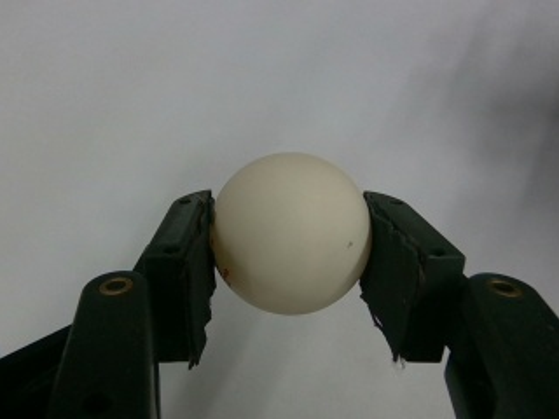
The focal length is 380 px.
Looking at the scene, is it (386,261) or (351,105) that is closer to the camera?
(386,261)

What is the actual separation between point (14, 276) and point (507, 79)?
0.316m

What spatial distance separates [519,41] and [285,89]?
0.168m

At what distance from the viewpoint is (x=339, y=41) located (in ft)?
0.857

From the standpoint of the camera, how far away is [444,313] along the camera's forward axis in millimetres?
66

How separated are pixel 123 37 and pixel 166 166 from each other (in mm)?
111

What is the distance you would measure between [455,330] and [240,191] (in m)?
0.046

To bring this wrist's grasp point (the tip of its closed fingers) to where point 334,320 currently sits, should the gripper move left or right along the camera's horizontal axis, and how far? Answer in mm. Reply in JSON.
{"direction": "right", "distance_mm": 25}

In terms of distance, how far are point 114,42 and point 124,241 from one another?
147mm

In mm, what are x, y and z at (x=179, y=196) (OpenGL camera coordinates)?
(-56, 7, -208)

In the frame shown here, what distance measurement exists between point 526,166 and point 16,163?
0.298 metres

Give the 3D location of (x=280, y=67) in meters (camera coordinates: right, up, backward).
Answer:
(0.000, 0.093, -0.249)

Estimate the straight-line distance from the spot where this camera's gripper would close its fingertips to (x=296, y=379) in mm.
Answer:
93

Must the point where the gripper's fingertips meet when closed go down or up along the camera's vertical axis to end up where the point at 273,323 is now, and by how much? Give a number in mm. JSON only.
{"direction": "down", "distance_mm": 48}

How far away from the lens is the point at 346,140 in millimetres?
229

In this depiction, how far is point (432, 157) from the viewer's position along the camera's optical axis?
228mm

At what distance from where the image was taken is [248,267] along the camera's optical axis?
0.244 feet

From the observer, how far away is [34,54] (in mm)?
244

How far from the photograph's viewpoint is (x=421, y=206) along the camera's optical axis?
21.5 centimetres

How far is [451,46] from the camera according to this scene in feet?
0.871

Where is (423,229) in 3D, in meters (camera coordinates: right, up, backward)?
(0.027, -0.004, -0.073)

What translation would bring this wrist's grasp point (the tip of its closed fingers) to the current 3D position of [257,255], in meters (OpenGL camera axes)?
(-0.005, -0.001, 0.041)

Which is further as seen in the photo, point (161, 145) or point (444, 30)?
point (444, 30)

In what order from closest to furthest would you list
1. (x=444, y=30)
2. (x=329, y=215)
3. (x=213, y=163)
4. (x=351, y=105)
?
(x=329, y=215) → (x=213, y=163) → (x=351, y=105) → (x=444, y=30)

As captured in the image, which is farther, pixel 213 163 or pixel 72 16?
pixel 72 16

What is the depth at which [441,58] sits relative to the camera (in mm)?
260

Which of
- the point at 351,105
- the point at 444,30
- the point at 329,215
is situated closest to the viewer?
the point at 329,215
